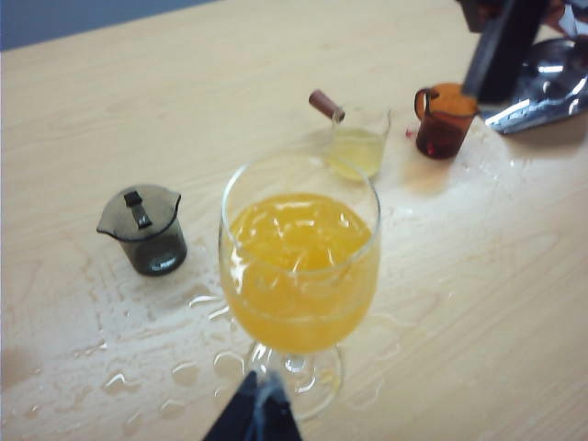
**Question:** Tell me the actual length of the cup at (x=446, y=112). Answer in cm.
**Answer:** Approximately 8.1 cm.

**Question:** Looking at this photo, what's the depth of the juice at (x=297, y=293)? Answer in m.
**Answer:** It's roughly 0.176 m from the lens.

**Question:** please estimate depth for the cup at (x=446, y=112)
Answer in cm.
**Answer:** Its depth is about 43.1 cm.

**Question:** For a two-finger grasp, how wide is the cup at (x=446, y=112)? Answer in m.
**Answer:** 0.051 m, roughly.

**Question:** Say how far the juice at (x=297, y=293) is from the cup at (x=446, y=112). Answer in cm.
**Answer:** About 32.9 cm, straight-line.

